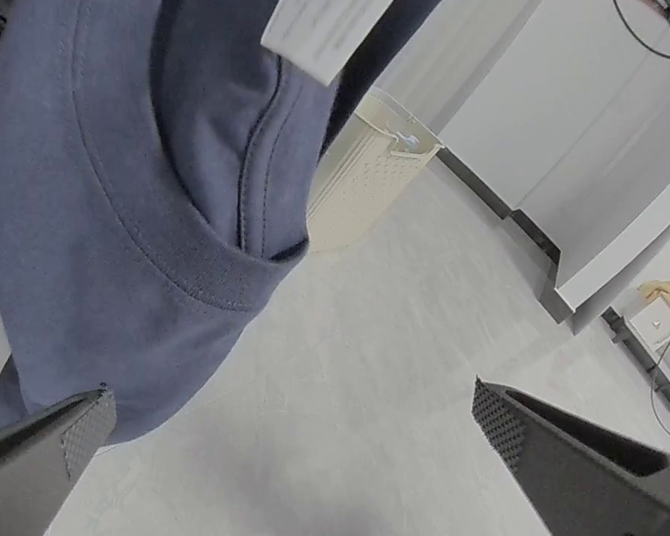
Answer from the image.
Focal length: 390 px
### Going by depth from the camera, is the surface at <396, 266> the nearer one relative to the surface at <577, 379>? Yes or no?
Yes.

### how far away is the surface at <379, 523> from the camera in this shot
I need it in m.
~0.55 metres.

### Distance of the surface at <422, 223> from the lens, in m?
~1.47 metres.

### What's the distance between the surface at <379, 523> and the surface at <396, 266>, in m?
~0.69 metres.

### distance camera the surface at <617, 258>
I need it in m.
~1.47 metres.

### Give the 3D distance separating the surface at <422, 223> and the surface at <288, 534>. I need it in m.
~1.20 metres.

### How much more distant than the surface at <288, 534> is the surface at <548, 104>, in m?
~1.58 metres.

